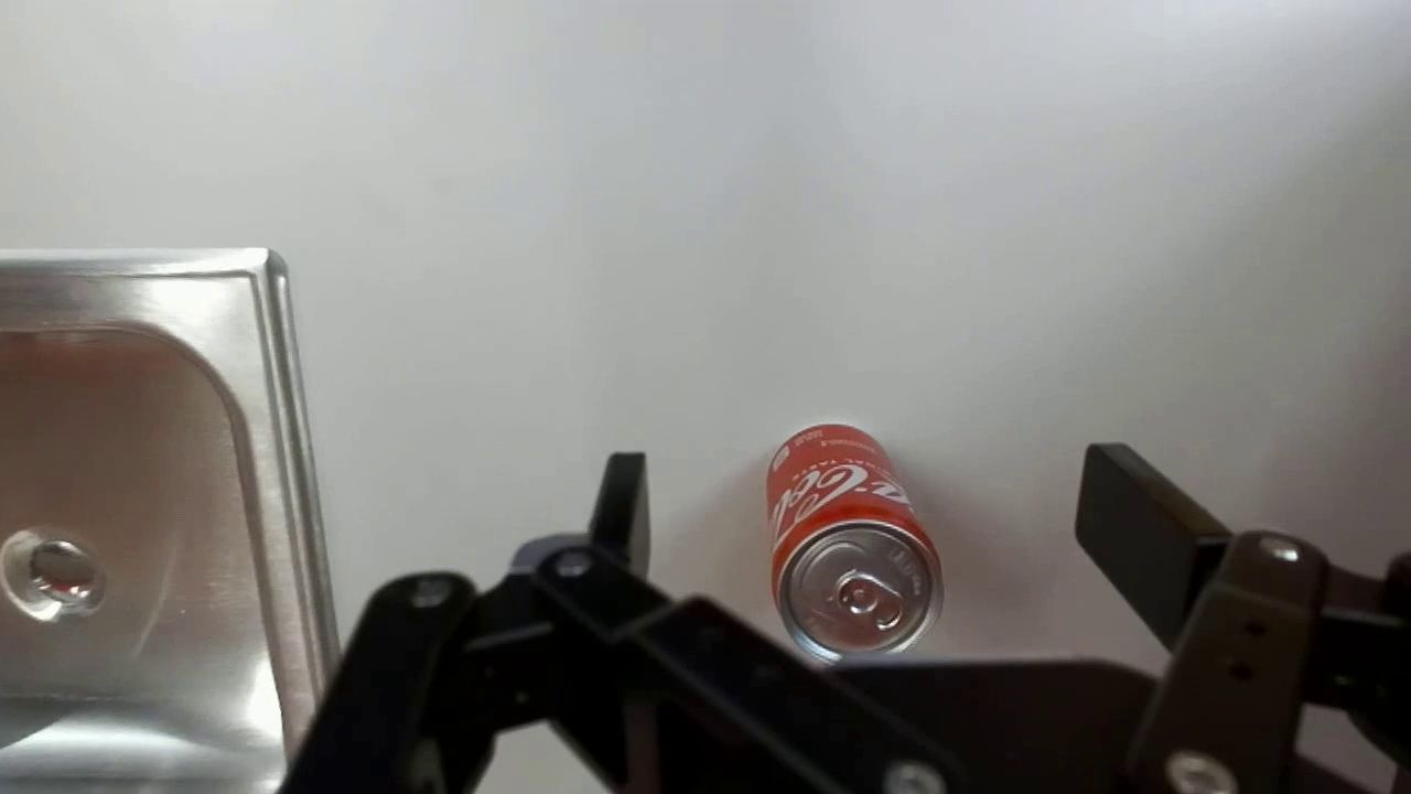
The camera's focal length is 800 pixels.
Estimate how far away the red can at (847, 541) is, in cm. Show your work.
Physical size ≈ 5.2 cm
Edges: (772, 545), (928, 537)
Apparent size = √((928 − 772)² + (545 − 537)²) = 156 px
Depth = focal length × physical size / apparent size = 800 × 5.2 / 156 = 26.7 cm
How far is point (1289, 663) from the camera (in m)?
0.083
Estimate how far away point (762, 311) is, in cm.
34.6
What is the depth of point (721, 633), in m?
0.092
